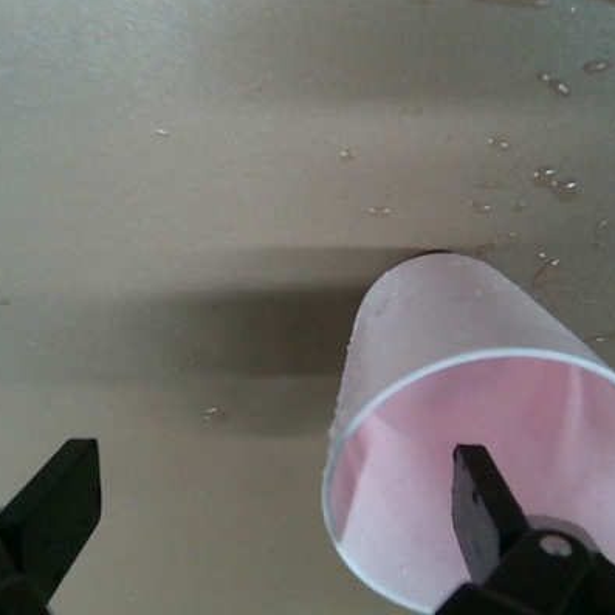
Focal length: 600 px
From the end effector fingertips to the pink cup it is 7 centimetres.
